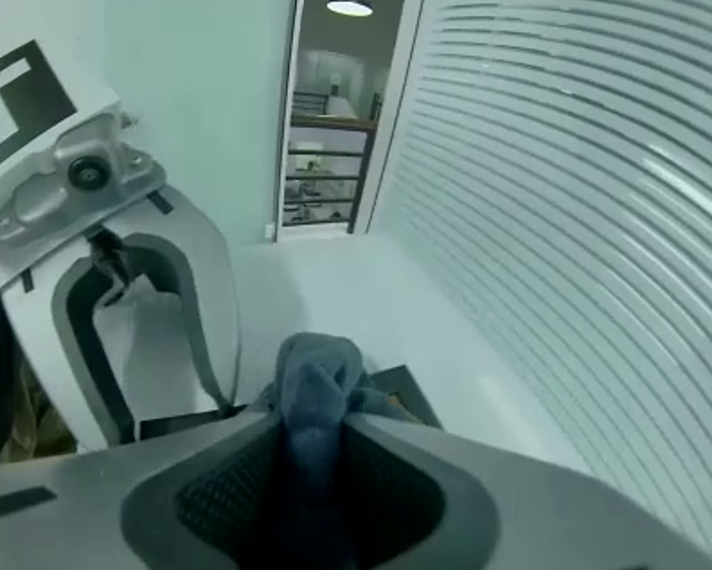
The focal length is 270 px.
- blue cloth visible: yes
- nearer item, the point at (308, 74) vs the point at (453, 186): the point at (453, 186)
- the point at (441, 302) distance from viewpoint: 24.3 centimeters
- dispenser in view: no
